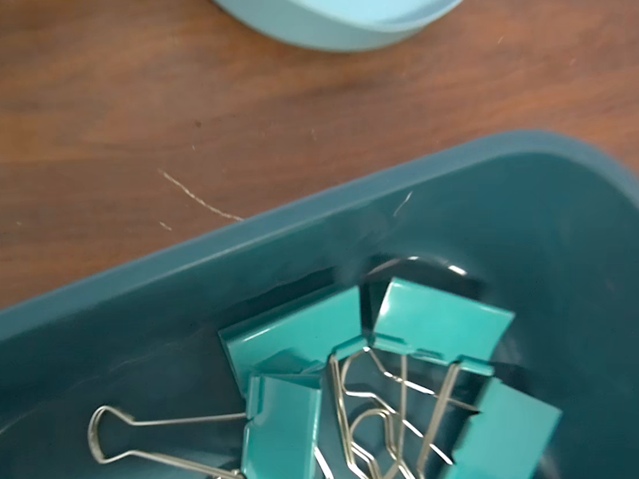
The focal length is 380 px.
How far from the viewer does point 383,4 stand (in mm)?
180

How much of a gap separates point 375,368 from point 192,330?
0.238ft

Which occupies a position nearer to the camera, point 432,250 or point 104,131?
point 104,131

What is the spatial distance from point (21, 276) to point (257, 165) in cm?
9.6

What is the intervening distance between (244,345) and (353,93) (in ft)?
0.36

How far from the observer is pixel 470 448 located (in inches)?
5.92

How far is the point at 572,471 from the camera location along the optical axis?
0.548 feet

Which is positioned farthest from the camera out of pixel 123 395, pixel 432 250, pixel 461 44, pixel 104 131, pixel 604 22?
pixel 604 22

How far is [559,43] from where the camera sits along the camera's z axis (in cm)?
21.9

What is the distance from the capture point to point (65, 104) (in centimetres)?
13.9

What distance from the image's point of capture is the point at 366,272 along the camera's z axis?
15.8 centimetres

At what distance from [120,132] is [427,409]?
157 mm

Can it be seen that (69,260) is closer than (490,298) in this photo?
Yes

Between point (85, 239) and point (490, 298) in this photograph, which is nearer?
point (85, 239)

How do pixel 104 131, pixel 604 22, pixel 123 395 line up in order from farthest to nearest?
pixel 604 22 > pixel 104 131 > pixel 123 395

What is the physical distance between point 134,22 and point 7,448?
15.3 cm

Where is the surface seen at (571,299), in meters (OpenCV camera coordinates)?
(0.093, 0.023, 0.160)

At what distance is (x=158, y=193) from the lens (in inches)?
5.64

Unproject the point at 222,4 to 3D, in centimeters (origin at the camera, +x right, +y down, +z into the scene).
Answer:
(-4.0, -8.6, 16.2)

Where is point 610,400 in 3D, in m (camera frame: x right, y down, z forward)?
(0.106, 0.057, 0.156)

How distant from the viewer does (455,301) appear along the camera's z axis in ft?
0.50

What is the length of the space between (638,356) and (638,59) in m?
0.16

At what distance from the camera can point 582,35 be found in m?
0.23
